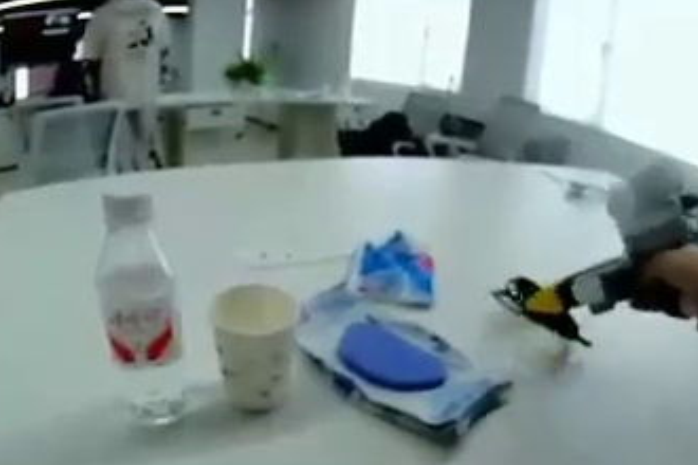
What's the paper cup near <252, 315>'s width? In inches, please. Approximately 2 in.
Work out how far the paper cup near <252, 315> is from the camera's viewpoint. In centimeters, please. Approximately 34 cm.
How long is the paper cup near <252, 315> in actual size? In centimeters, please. Approximately 10 cm.
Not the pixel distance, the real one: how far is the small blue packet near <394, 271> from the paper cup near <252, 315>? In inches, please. Approximately 9 in.
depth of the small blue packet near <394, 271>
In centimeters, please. Approximately 52 cm.
